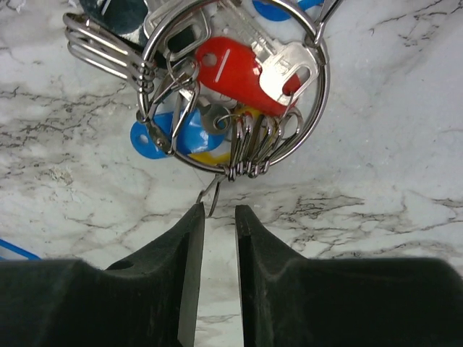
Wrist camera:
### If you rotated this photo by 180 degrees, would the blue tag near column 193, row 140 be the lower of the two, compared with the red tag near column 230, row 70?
No

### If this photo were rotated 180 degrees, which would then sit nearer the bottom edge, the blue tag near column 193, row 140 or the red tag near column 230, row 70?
The red tag

